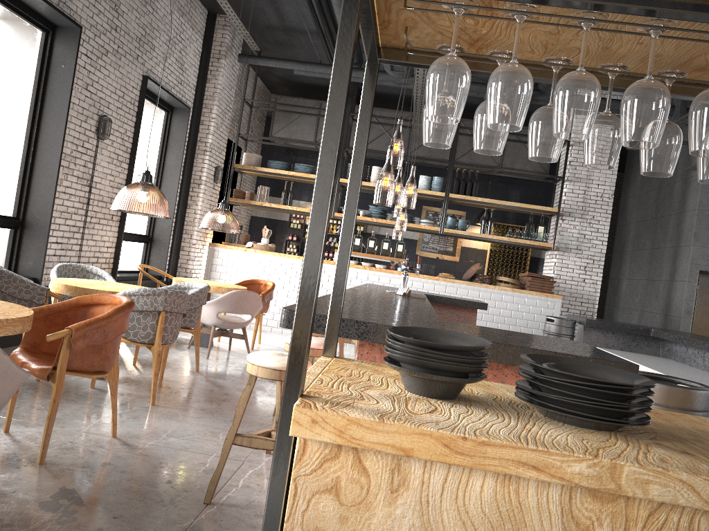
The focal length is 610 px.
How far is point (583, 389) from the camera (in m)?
1.442
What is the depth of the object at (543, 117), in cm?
164.9
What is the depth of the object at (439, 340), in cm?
151.1
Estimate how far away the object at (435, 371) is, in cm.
151.1
